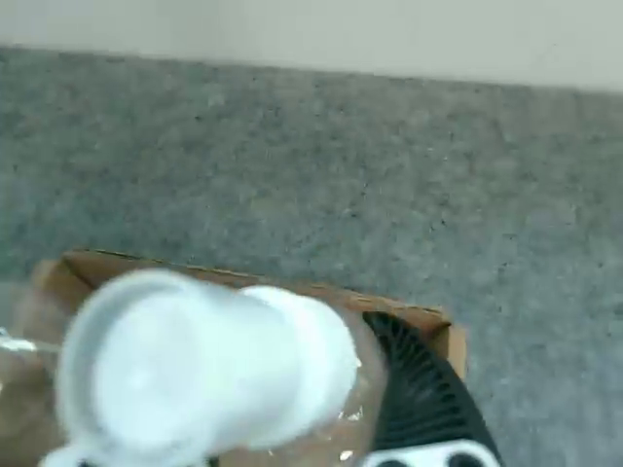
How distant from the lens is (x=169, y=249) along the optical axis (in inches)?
8.32

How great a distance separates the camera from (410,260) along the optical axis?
0.209 metres

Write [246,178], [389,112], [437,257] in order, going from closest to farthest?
1. [437,257]
2. [246,178]
3. [389,112]

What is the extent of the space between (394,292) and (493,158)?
0.098m

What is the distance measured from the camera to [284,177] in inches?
9.12

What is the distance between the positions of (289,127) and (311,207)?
5.5 centimetres

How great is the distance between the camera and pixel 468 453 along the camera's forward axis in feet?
0.247

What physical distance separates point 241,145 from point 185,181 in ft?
0.120

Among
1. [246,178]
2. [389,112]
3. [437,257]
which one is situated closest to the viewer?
[437,257]

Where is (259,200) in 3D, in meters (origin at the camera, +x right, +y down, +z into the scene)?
(-0.033, -0.017, 0.224)

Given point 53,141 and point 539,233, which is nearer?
point 539,233

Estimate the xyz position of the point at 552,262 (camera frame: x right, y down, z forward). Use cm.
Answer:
(10.9, 1.3, 21.0)

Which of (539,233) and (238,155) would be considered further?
(238,155)

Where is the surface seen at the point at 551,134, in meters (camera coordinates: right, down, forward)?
(0.129, -0.056, 0.250)

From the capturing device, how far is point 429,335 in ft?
0.532

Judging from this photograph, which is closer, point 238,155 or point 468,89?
point 238,155

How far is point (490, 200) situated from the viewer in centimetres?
22.6

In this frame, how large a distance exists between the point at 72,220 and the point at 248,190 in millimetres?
88

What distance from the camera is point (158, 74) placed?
0.270 metres

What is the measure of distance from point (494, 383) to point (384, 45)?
0.192 m

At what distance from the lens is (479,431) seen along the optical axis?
81mm

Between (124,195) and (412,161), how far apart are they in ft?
0.500

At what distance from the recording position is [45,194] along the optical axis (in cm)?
22.7
